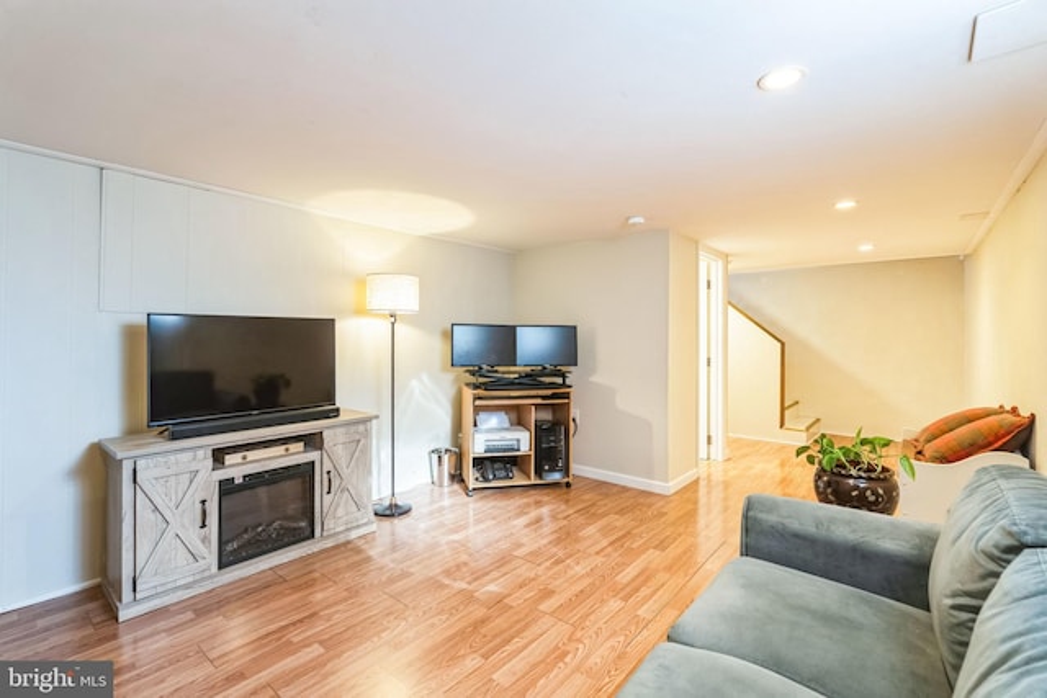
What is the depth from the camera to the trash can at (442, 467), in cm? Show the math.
Opposite edges: (443, 447), (443, 487)
True span across the line of sight ≈ 33.8 cm
Span in the image = 487 - 447 = 40 px
Focal length ≈ 470 px
Distance from the camera = focal length × true span / span in the image = 470 × 33.8 / 40 = 397.1 cm
